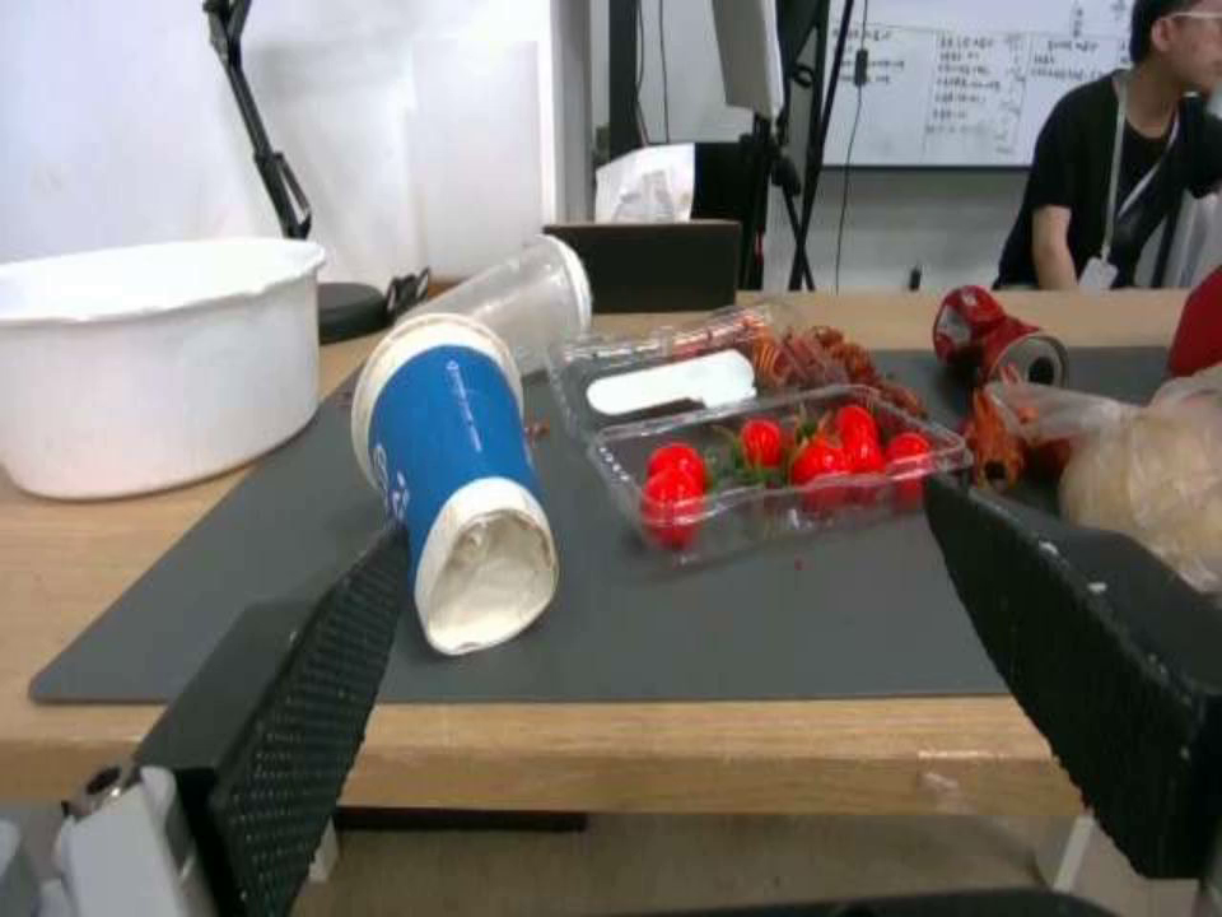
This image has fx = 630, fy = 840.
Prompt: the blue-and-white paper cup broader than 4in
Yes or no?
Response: no

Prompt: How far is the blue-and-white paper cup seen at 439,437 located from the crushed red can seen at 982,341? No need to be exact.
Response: about 17in

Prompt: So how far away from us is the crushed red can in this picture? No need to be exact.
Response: about 19in

